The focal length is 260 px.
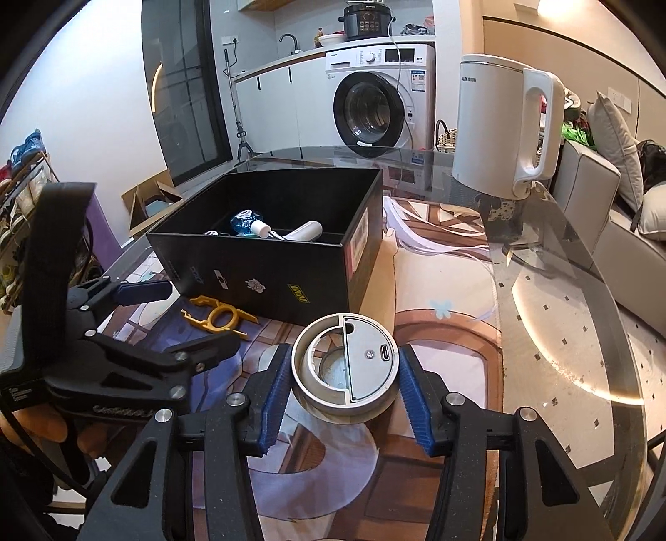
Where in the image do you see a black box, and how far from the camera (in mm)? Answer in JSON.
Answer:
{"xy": [266, 266], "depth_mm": 146}

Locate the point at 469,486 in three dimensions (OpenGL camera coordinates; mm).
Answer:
(29, -47, -41)

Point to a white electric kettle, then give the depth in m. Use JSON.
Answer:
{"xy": [503, 125], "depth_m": 0.251}

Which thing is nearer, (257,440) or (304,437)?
(257,440)

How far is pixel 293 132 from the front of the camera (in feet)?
5.277

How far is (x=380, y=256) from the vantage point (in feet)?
0.755

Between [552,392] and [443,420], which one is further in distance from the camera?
[552,392]

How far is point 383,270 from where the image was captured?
217 mm

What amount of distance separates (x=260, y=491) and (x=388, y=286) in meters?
0.171

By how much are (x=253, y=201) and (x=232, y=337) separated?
167mm

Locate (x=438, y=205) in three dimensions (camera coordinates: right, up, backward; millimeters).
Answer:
(118, 105, -298)

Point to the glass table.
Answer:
(582, 333)

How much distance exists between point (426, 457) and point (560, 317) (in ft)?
0.569

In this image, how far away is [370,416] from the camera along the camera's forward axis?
106 millimetres

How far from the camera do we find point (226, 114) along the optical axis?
1.704 meters

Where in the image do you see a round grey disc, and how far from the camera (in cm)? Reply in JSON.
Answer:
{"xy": [341, 371], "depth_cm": 11.4}

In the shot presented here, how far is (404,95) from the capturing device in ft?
3.007

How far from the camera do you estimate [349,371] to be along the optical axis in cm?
11.0

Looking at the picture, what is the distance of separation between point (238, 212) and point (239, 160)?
2230 millimetres

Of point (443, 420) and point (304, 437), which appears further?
point (304, 437)

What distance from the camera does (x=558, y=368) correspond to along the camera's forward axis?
136mm
